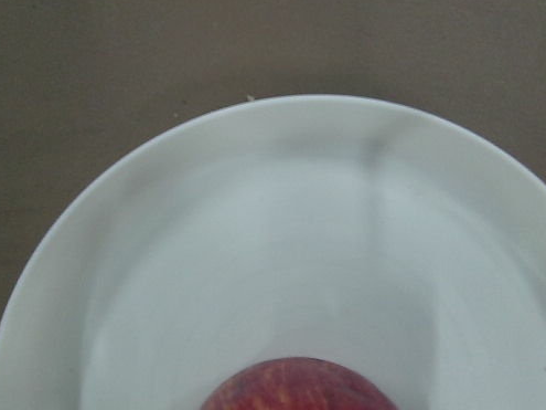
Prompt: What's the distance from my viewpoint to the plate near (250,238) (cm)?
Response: I'd say 15.6 centimetres.

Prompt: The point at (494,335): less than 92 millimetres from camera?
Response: no

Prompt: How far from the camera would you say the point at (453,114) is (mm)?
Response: Roughly 165 millimetres.

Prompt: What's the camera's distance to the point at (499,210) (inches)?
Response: 5.9 inches or so.

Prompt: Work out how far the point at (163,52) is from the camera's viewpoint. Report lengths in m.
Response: Approximately 0.164 metres.

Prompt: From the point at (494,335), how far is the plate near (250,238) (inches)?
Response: Roughly 3.1 inches in a straight line.

